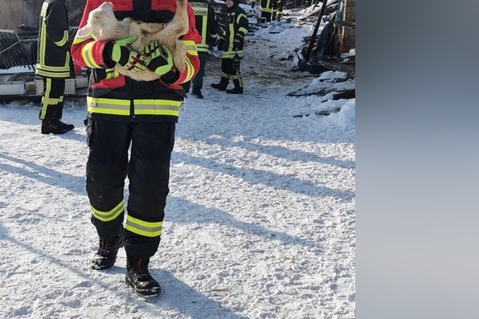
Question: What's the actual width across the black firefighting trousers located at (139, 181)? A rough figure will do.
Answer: 0.4 m

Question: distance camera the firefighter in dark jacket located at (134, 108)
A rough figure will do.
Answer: 3.3 m

